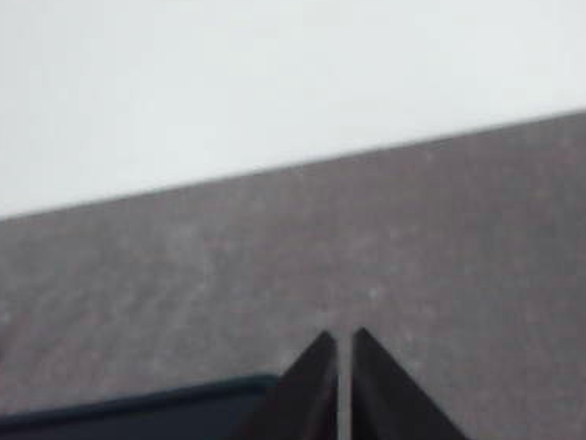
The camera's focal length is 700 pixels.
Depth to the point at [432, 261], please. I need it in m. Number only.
0.539

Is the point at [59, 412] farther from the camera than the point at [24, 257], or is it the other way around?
point at [24, 257]

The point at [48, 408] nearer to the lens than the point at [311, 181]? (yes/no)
yes

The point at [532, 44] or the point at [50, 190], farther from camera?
point at [50, 190]

